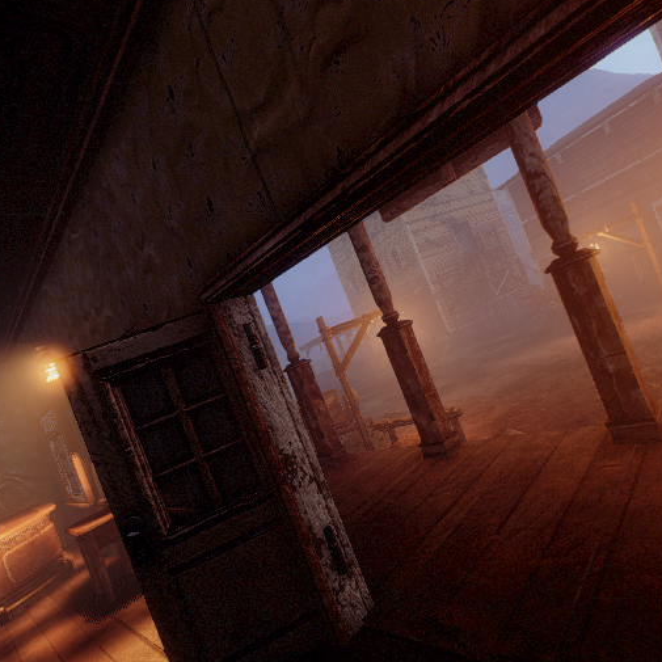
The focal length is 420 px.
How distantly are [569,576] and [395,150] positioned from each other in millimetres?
2428

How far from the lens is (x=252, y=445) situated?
2.58 m

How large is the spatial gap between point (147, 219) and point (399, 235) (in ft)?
82.6

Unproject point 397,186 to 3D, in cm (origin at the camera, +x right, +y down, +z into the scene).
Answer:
(27, -59, 175)

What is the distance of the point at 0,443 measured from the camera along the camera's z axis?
7.62 m

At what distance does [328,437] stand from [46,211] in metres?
4.52

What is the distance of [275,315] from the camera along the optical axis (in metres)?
6.47

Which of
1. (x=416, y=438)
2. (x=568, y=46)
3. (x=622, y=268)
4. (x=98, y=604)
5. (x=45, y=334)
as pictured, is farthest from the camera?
(x=622, y=268)

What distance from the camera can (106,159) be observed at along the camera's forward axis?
126 inches

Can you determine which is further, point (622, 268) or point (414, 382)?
point (622, 268)

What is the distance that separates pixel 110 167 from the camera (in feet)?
10.4

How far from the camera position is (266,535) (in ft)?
8.23

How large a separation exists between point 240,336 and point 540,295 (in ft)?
62.5

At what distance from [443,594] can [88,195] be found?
4062 mm

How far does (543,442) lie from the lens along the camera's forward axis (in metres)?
4.27

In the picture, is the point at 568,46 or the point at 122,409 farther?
the point at 122,409

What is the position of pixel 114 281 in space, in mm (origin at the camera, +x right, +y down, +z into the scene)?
(-1898, -429, 3646)

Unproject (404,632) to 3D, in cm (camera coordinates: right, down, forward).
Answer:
(42, 174, 235)

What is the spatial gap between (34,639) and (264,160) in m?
5.29

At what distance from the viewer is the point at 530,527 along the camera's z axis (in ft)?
9.56

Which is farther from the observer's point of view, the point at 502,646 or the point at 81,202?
the point at 81,202

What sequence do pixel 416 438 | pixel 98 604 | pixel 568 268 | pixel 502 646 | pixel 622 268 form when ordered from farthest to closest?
pixel 622 268 → pixel 416 438 → pixel 98 604 → pixel 568 268 → pixel 502 646

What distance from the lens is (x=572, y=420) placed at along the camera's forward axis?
730cm
